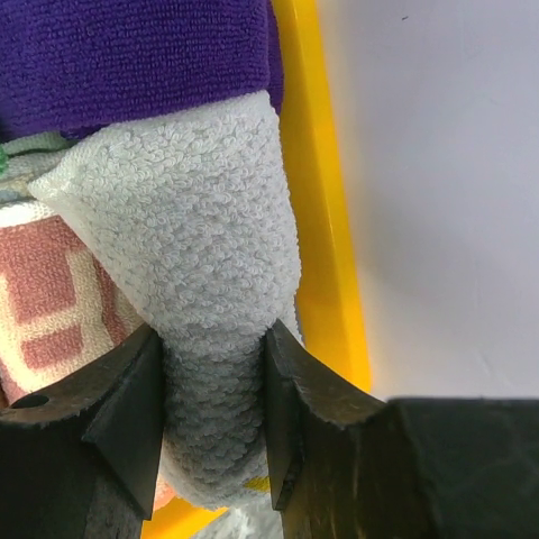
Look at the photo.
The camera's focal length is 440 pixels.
### Along the approach direction, how far must the gripper still advance to reach the towel located at (73, 66) in centimeters?
1.0 centimetres

### The towel located at (73, 66), left or right of the fingertips, and how much?
[a] left by 2.8 centimetres [b] right by 2.8 centimetres
a

